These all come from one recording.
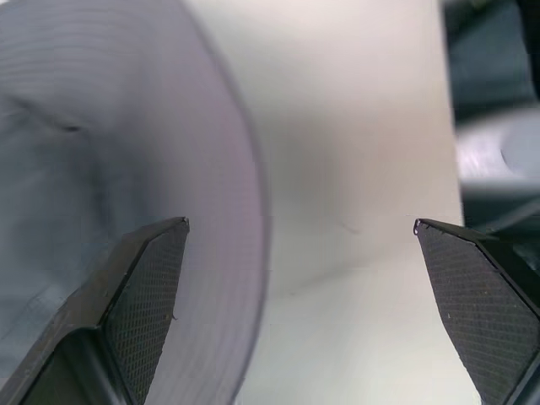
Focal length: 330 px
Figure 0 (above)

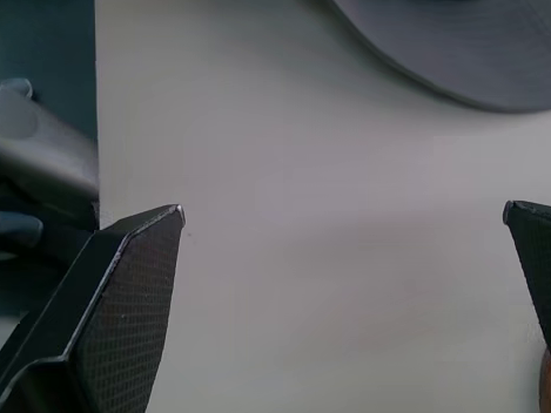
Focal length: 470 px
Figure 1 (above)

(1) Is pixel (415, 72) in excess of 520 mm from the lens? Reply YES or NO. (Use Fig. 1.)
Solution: NO
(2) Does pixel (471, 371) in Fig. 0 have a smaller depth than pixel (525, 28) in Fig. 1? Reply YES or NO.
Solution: YES
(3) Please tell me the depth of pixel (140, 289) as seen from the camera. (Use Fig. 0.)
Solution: ~68 mm
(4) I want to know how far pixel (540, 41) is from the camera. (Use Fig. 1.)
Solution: ~270 mm
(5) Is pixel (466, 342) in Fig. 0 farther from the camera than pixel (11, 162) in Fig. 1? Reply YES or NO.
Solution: NO
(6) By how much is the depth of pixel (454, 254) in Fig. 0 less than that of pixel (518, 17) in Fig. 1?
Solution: 188 mm
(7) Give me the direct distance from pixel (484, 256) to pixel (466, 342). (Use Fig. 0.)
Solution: ~23 mm
